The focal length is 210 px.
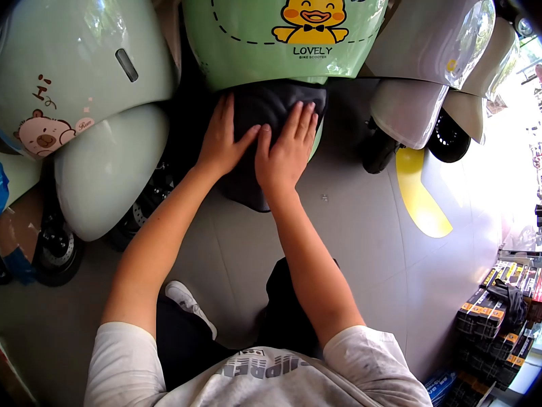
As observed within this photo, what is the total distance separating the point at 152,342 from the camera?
0.688 feet

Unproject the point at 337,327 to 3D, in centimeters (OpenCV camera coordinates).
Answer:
(10.8, 19.8, 27.8)

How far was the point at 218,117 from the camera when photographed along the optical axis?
1.224 ft

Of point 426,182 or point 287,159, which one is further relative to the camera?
point 426,182

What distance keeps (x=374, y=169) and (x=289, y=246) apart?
0.54m

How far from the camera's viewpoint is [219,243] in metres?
0.76

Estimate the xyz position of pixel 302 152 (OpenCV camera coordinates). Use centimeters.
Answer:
(5.7, -9.4, 37.3)

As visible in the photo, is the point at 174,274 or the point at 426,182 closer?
the point at 174,274

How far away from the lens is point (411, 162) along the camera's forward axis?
3.417ft

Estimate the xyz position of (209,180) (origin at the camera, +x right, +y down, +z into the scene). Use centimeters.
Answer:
(-10.9, -4.0, 35.5)

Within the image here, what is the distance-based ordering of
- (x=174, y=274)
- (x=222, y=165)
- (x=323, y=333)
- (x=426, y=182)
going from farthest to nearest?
(x=426, y=182) → (x=174, y=274) → (x=222, y=165) → (x=323, y=333)

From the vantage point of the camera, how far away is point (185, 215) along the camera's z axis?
1.076 ft

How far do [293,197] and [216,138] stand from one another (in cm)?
17.6

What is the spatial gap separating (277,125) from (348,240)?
0.67 meters

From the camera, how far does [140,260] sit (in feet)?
0.80

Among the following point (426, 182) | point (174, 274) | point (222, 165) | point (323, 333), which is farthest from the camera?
point (426, 182)

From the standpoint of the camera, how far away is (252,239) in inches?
30.40

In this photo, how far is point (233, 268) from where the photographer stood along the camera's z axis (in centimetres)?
76.1

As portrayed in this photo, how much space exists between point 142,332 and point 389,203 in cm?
100.0

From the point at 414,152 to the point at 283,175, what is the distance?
3.567 ft

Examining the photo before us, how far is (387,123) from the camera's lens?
0.50 m

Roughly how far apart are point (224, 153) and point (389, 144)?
0.53 m
